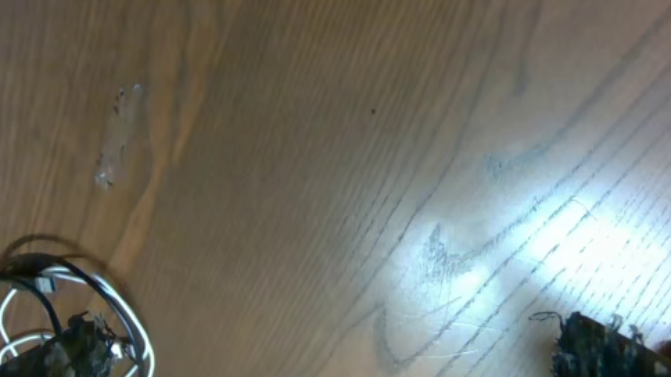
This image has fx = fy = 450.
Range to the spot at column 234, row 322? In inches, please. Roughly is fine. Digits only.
14

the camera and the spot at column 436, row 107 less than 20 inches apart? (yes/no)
Yes.

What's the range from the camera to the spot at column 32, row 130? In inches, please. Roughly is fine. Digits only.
12

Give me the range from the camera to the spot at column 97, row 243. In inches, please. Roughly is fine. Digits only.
13

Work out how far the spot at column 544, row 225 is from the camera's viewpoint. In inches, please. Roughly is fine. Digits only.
12

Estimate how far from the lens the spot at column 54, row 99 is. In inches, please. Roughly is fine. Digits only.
12

